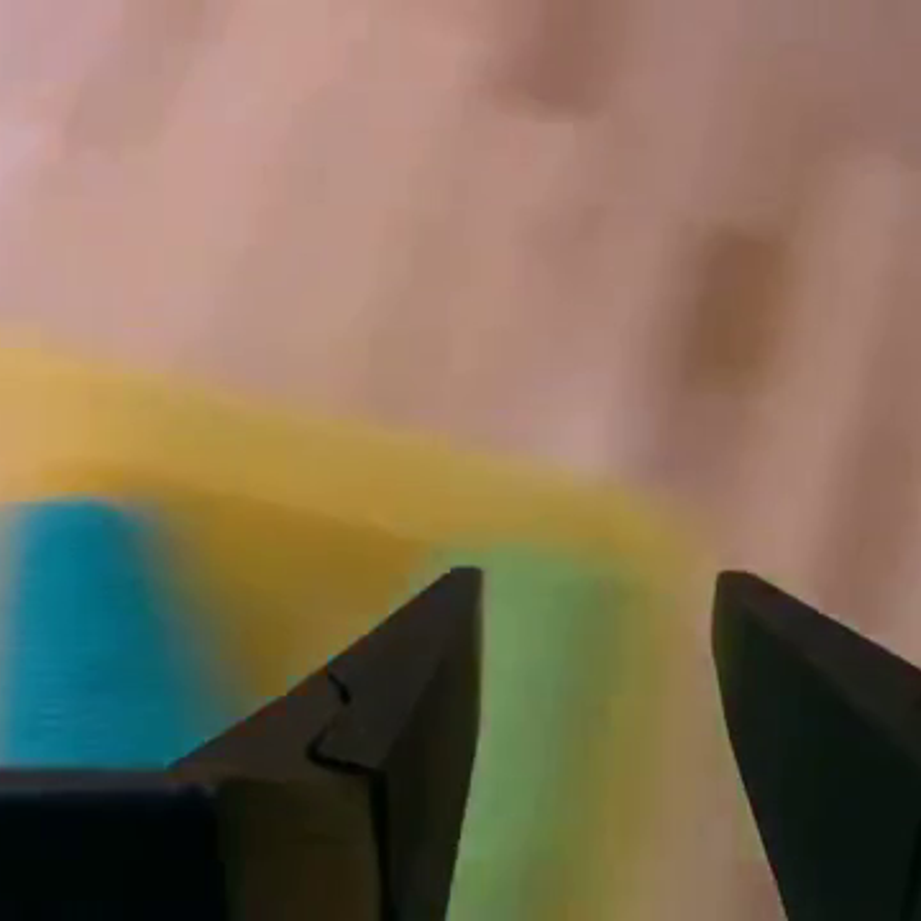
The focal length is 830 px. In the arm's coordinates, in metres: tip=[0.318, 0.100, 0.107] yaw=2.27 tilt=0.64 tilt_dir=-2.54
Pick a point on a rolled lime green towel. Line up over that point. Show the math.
Rolled lime green towel: at (546, 692)
Where the gripper would land: (546, 665)
Gap right in the picture: about -0.001 m
Gap up in the picture: about -0.007 m
Picture right, in the arm's axes = (cos(yaw), sin(yaw)) = (cos(2.27), sin(2.27)) = (-0.644, 0.765)
Picture up, in the arm's axes = (-sin(yaw), cos(yaw)) = (-0.765, -0.644)
Move = gap right * picture right + gap up * picture up = -0.001 * (-0.644, 0.765) + (-0.007) * (-0.765, -0.644) = (0.006, 0.004) m
New position = tip + move = (0.318, 0.100) + (0.006, 0.004) = (0.324, 0.104) m
Distance to move = sqrt(0.006^2 + 0.004^2) = 0.007 m
Lined up to begin with (within 0.02 m)? 0.007 < 0.02, so yes
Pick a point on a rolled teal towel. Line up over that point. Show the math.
Rolled teal towel: at (72, 640)
Where the gripper would land: (546, 665)
Gap right in the picture: about -0.107 m
Gap up in the picture: about 0.003 m
Picture right, in the arm's axes = (cos(yaw), sin(yaw)) = (cos(2.27), sin(2.27)) = (-0.644, 0.765)
Picture up, in the arm's axes = (-sin(yaw), cos(yaw)) = (-0.765, -0.644)
Move = gap right * picture right + gap up * picture up = -0.107 * (-0.644, 0.765) + 0.003 * (-0.765, -0.644) = (0.067, -0.084) m
New position = tip + move = (0.318, 0.100) + (0.067, -0.084) = (0.385, 0.016) m
Distance to move = sqrt(0.067^2 + (-0.084)^2) = 0.107 m
Lined up to begin with (within 0.02 m)? 0.107 >= 0.02, so no
